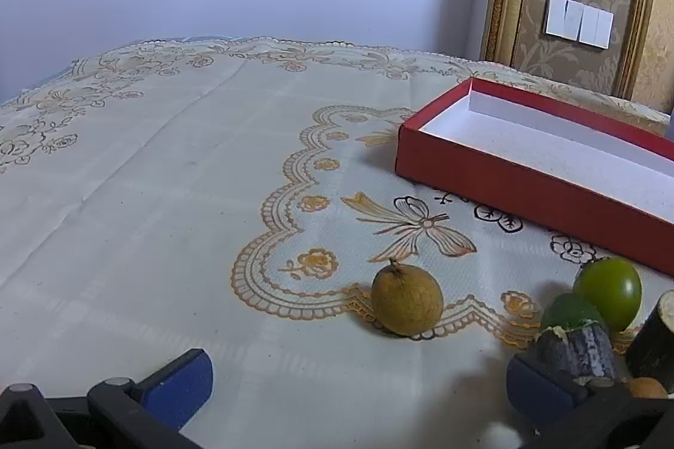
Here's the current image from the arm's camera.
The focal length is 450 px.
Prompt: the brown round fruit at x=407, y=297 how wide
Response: around 3 centimetres

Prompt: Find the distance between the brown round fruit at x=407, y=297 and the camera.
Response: around 17 centimetres

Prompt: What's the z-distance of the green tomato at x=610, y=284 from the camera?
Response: around 17 centimetres

